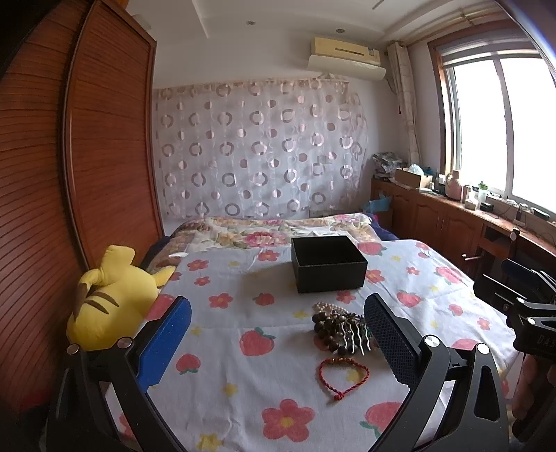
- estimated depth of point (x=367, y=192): 2.30 m
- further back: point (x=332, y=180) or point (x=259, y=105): Point (x=332, y=180)
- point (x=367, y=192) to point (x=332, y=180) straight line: 0.47 m
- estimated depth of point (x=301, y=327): 0.30 m
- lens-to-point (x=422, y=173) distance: 1.53 m
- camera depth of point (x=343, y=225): 1.43 m
